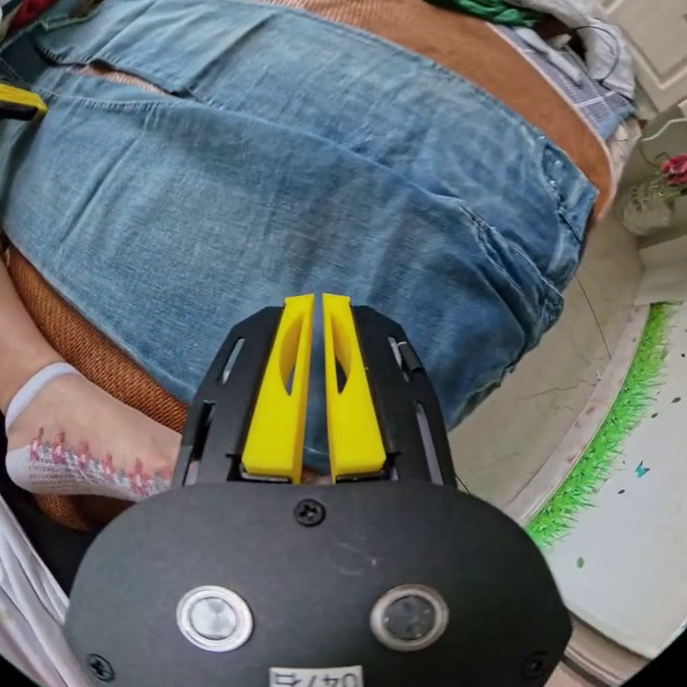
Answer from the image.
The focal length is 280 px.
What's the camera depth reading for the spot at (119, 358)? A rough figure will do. 183 mm
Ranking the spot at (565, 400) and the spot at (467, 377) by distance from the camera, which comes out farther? the spot at (565, 400)
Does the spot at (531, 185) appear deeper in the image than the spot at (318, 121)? yes
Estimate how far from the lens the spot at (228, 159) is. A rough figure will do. 179 mm
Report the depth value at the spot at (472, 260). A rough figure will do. 212 mm
